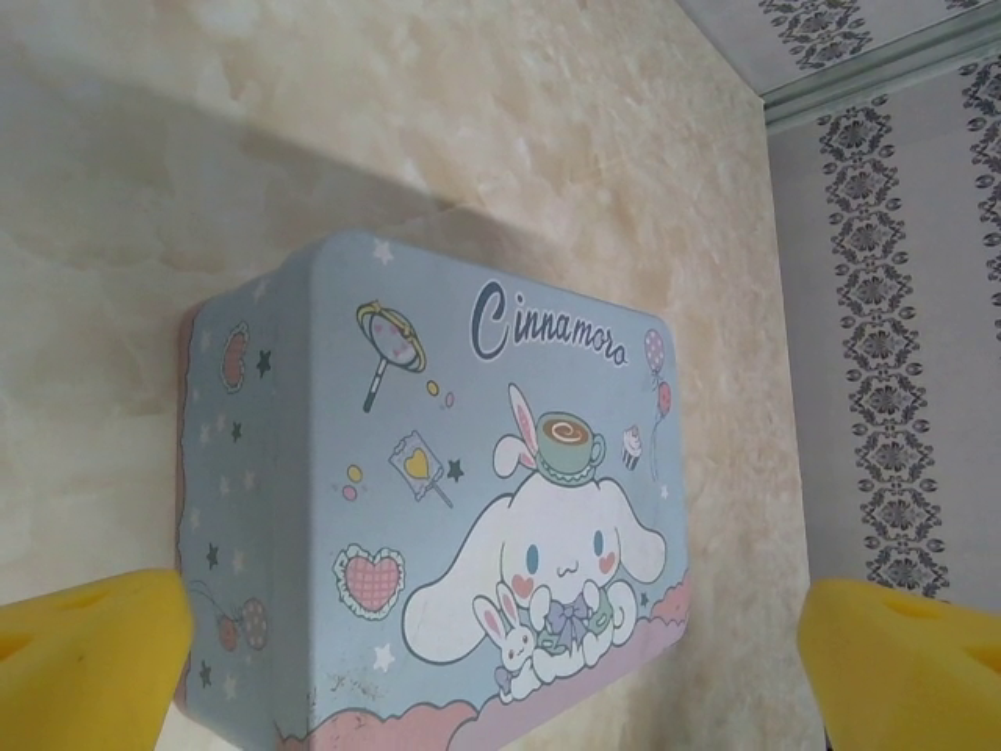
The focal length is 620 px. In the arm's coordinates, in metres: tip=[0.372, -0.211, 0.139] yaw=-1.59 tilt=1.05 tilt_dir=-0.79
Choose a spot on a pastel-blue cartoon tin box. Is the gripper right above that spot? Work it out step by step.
Pastel-blue cartoon tin box: pixel (432, 548)
Going straight down, the gripper lands at: (300, 581)
Gap right in the picture: about 0.032 m
Gap up in the picture: about 0.006 m
Picture right, in the arm's axes = (cos(yaw), sin(yaw)) = (cos(-1.59), sin(-1.59)) = (-0.019, -1.000)
Picture up, in the arm's axes = (-sin(yaw), cos(yaw)) = (1.000, -0.019)
Move = gap right * picture right + gap up * picture up = 0.032 * (-0.019, -1.000) + 0.006 * (1.000, -0.019) = (0.005, -0.032) m
New position = tip + move = (0.372, -0.211) + (0.005, -0.032) = (0.377, -0.243) m
Distance to move = sqrt(0.005^2 + (-0.032)^2) = 0.032 m
Lined up (within 0.02 m)? 0.032 >= 0.02, so no
